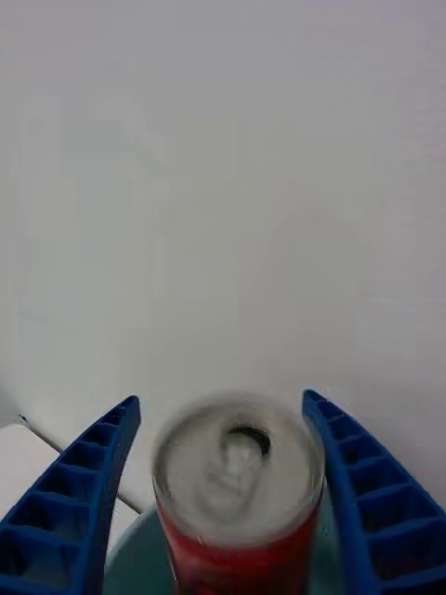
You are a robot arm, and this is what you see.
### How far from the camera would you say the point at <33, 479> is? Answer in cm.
54.7

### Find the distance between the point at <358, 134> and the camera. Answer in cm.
13.1

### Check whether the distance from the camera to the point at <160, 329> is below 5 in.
nope

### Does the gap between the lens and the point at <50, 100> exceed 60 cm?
nope

